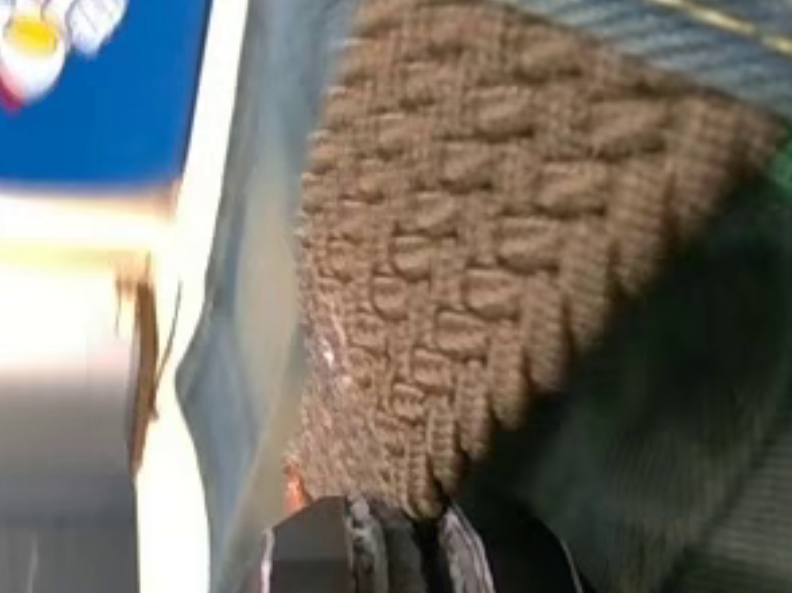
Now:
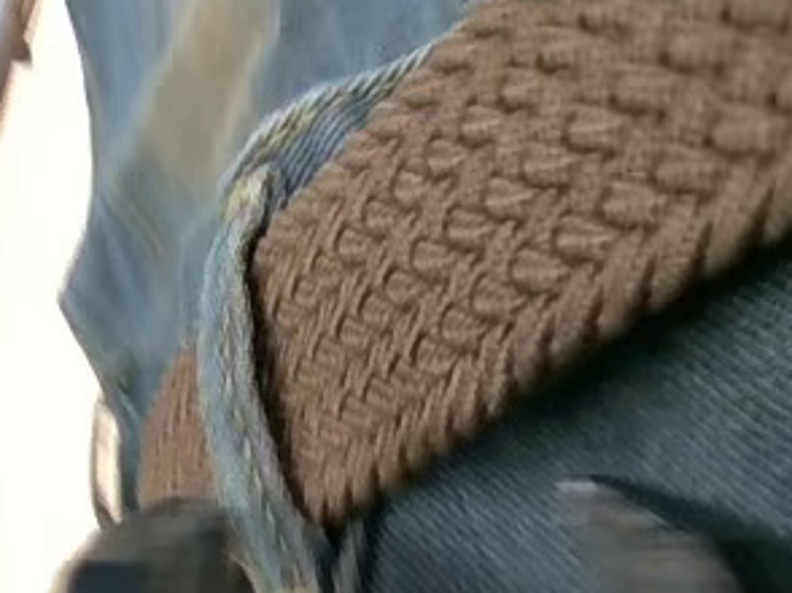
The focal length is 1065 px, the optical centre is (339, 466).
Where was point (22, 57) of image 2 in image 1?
[153, 414]
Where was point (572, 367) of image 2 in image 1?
moved
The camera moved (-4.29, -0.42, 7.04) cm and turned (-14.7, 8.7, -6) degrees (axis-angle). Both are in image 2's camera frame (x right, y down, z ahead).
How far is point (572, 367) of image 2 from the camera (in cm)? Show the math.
In image 1: it moved, so can't triangulate
Depth by eye ≈ 9.0 cm
